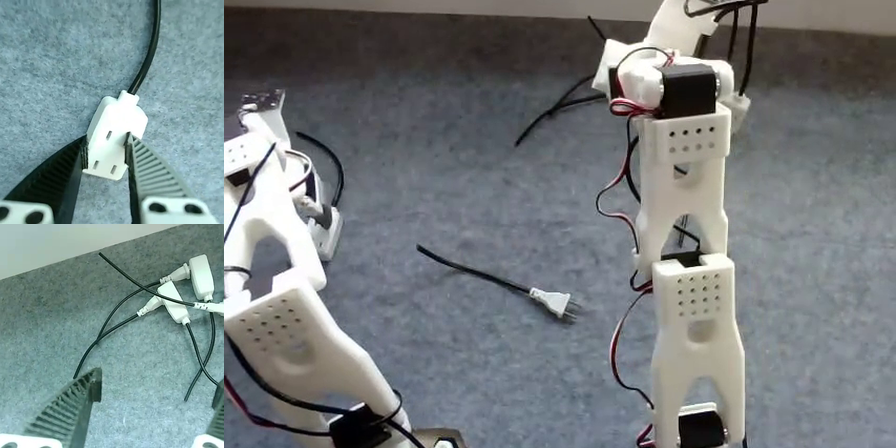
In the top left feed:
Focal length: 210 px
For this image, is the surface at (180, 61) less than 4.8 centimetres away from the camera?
no
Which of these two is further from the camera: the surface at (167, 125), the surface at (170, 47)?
the surface at (167, 125)
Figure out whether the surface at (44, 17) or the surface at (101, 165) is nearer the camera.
the surface at (44, 17)
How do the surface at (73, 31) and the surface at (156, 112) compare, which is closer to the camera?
the surface at (73, 31)
